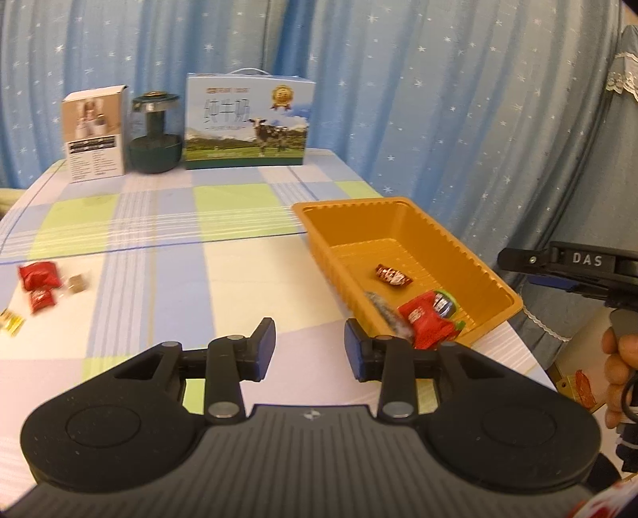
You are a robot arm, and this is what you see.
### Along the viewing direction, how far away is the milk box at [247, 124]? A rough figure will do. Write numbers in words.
fifty-eight centimetres

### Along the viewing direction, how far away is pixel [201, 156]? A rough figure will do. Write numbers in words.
fifty-eight centimetres

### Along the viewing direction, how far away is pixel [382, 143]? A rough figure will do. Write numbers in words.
eighty-seven centimetres

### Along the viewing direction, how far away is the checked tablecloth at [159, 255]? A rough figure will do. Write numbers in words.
thirty-seven centimetres

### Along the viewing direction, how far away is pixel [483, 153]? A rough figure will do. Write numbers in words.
ninety-three centimetres

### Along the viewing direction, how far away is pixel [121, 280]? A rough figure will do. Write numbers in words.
thirty-two centimetres

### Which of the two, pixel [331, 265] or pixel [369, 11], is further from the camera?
pixel [369, 11]

